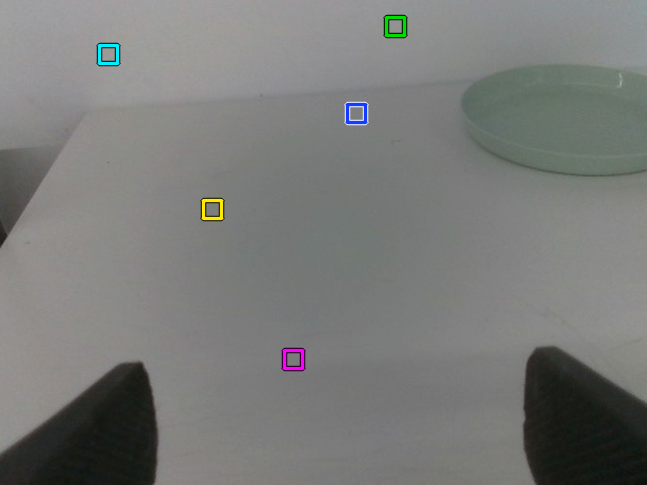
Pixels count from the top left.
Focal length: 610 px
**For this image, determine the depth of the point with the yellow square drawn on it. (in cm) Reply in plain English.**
As far as I can tell, the point with the yellow square drawn on it is 44.4 cm from the camera.

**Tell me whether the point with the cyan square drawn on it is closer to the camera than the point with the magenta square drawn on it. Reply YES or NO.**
NO.

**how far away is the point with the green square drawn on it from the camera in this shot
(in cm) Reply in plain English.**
The point with the green square drawn on it is at a depth of 59.0 cm.

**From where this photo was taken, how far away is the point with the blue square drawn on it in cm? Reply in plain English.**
The estimated depth of the point with the blue square drawn on it from the camera is 57.6 cm.

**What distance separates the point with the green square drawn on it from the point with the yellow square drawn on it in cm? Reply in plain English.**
Between the point with the green square drawn on it and the point with the yellow square drawn on it, the distance is 27.9 cm.

